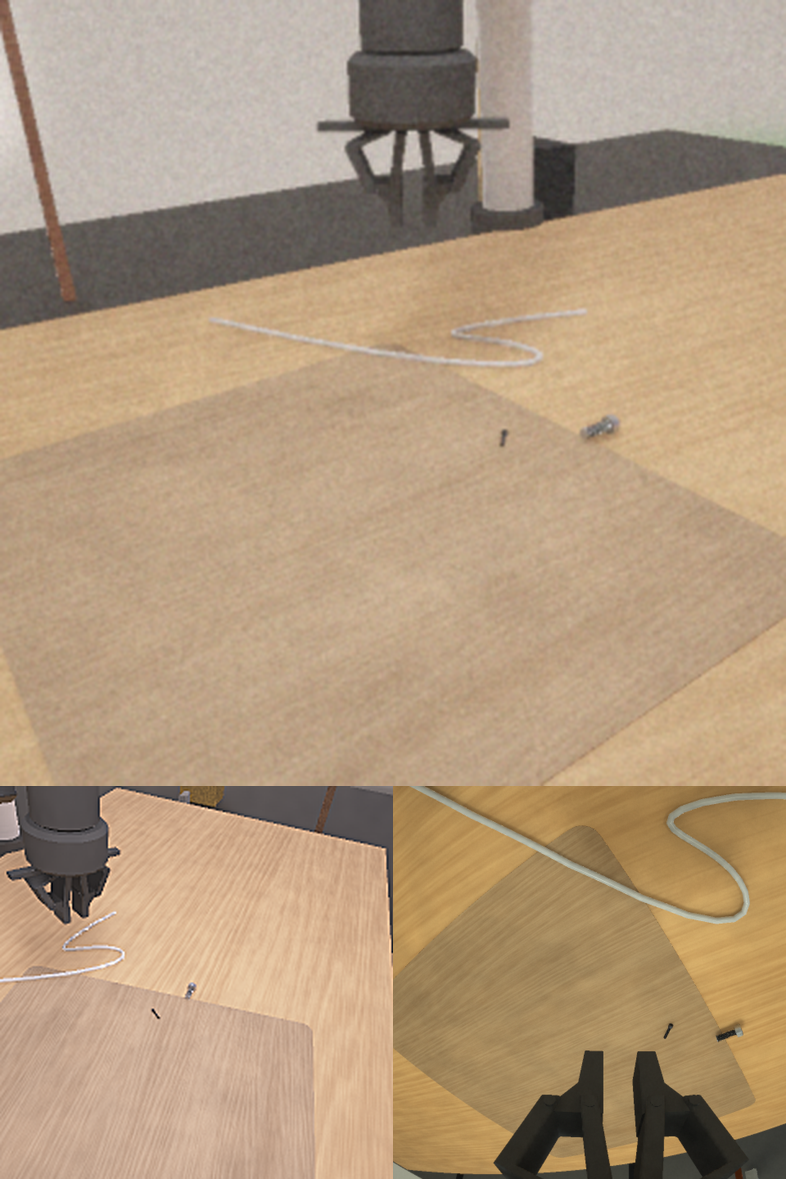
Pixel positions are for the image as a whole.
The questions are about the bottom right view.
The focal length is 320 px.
**Question:** How far is the bolt near (668, 1030) from my fingertips? Answer in cm. Just the number.
**Answer:** 16.0

